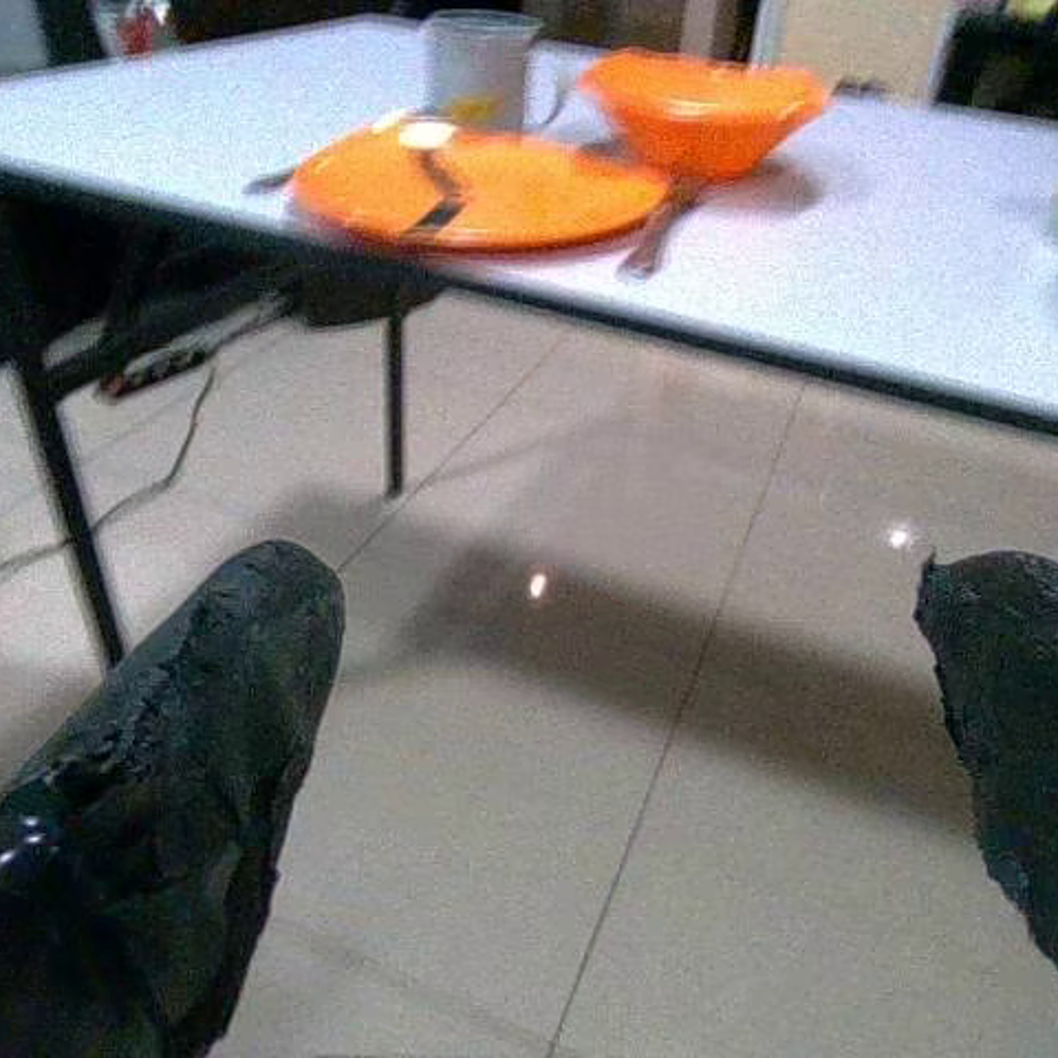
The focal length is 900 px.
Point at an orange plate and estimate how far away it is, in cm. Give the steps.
Pixel: (538, 192)
Endpoints: (294, 182), (659, 198)
Span in the image = sqrt((659 - 294)^2 + (198 - 182)^2) = 365 px
Real span ≈ 22.1 cm
Depth = focal length * real span / span in the image = 900 * 22.1 / 365 = 54.5 cm
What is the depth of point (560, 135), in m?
0.690
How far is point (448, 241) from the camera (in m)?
0.486
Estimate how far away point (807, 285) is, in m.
0.493
